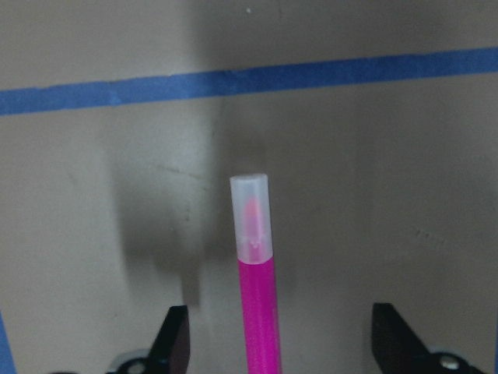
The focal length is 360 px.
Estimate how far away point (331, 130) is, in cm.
15.4
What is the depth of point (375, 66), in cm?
14.9
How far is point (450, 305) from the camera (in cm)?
17.4
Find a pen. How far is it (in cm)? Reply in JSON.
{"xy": [250, 188], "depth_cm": 15.3}
